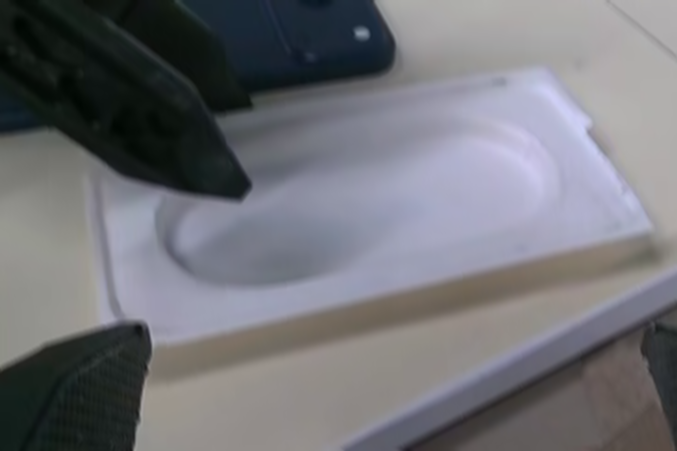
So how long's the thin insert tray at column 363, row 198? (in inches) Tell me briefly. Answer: Probably 6.9in.
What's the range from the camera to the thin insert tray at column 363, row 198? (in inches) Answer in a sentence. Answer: Its depth is about 9.9in.
